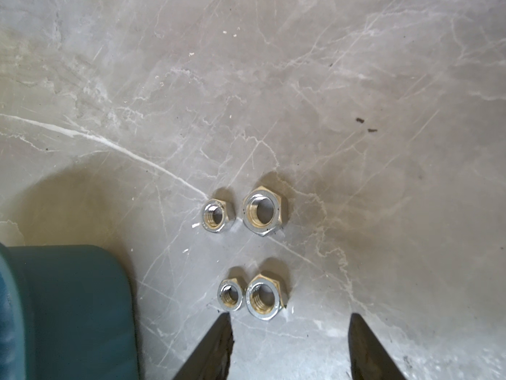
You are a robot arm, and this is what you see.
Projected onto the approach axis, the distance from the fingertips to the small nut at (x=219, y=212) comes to 7.3 centimetres.
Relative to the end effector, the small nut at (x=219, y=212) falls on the left.
